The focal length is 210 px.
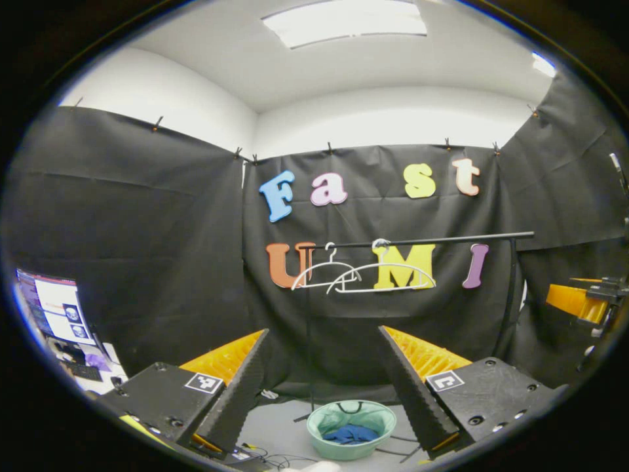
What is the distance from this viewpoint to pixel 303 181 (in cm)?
125.2

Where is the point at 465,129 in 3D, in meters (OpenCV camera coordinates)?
(1.294, -1.073, 1.238)

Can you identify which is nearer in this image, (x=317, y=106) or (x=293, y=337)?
(x=293, y=337)

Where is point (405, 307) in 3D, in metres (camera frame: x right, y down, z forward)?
(0.482, 0.428, 0.977)

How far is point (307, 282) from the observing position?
43.12 inches

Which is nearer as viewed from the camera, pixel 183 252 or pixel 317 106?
pixel 183 252

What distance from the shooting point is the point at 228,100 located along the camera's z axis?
1666mm

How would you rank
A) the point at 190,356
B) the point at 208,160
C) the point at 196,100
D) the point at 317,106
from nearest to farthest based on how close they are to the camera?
the point at 190,356, the point at 208,160, the point at 196,100, the point at 317,106

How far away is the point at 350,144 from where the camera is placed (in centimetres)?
123.1

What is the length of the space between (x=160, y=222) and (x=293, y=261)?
76.4cm

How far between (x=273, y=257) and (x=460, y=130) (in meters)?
1.901

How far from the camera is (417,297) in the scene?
96.4cm

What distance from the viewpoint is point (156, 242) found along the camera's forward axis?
0.752 m

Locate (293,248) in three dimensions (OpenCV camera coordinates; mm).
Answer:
(-124, 84, 1205)

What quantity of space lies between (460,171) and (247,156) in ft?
4.609

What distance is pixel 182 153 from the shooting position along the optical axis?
882 millimetres

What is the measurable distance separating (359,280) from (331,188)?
615mm

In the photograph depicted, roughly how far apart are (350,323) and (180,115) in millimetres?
2126

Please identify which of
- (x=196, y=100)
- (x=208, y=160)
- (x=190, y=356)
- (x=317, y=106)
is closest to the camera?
(x=190, y=356)

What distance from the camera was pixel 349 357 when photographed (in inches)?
41.16

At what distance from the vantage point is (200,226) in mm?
989

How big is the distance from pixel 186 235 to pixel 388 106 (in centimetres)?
202.2
